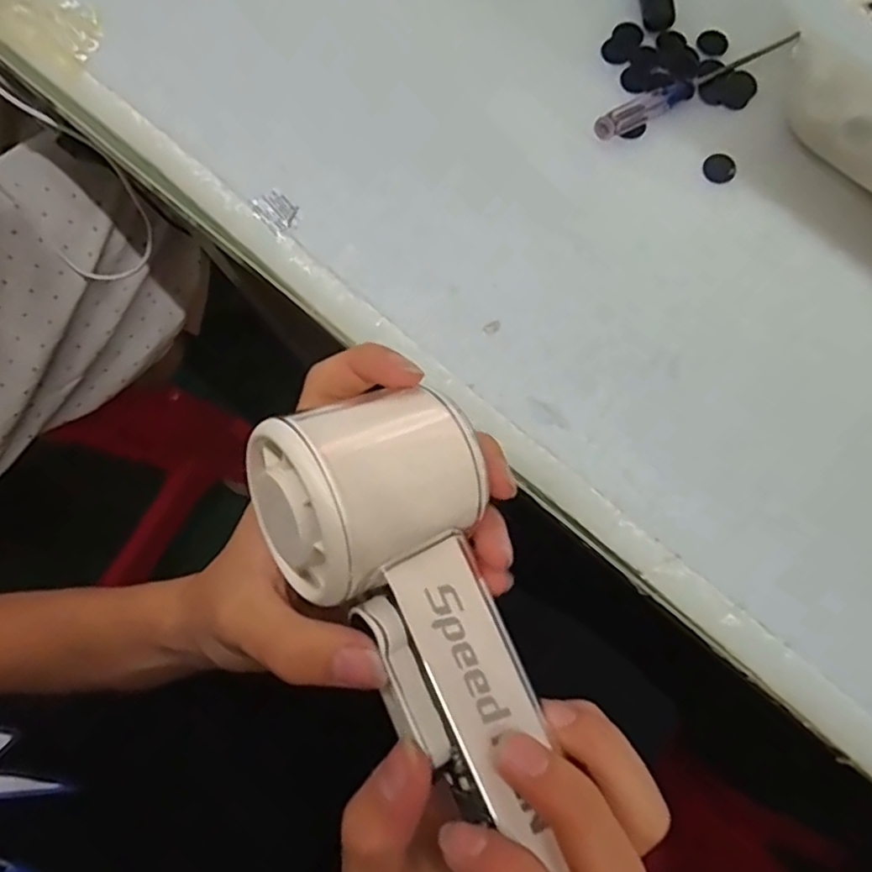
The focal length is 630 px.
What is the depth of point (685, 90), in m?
0.302
